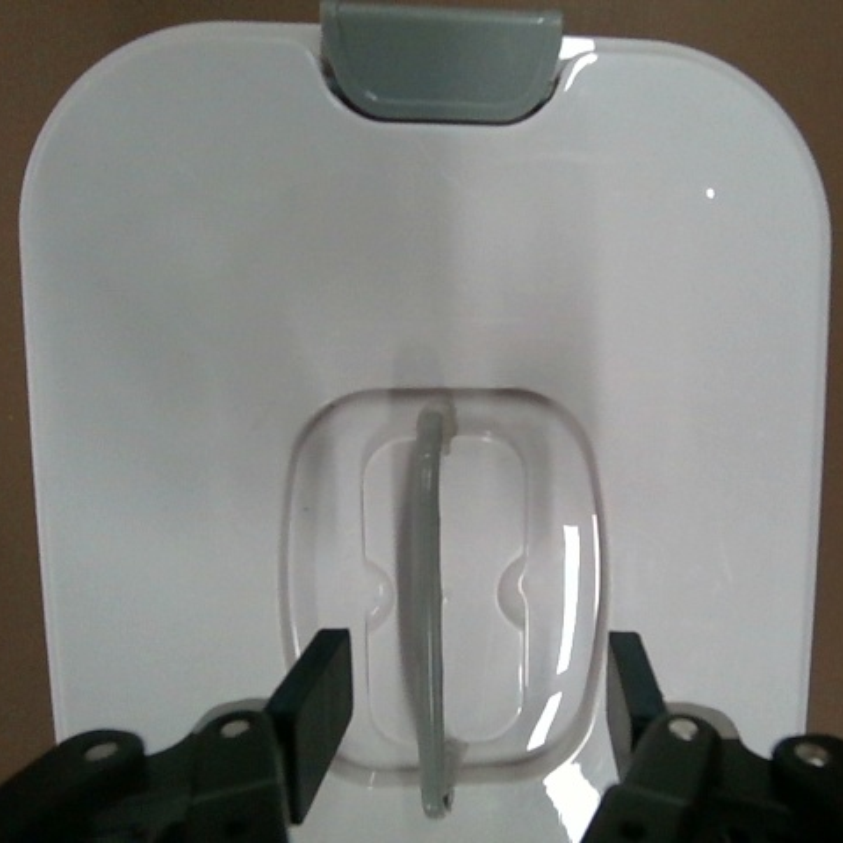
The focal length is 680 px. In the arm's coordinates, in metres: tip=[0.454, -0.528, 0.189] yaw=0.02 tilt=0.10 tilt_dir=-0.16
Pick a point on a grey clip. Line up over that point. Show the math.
Grey clip: pixel (403, 62)
Spot straight below the gripper: (472, 620)
Error right in the image ≈ -0.016 m
Error up in the image ≈ 0.158 m
Image right, in the arm's axes = (cos(yaw), sin(yaw)) = (cos(0.02), sin(0.02)) = (1.000, 0.020)
Image up, in the arm's axes = (-sin(yaw), cos(yaw)) = (-0.020, 1.000)
Move = error right * image right + error up * image up = -0.016 * (1.000, 0.020) + 0.158 * (-0.020, 1.000) = (-0.019, 0.158) m
Target = tip + move = (0.454, -0.528) + (-0.019, 0.158) = (0.435, -0.370) m
Distance to move = sqrt((-0.019)^2 + 0.158^2) = 0.159 m
Lined up before moving (within 0.02 m)? 0.159 >= 0.02, so no
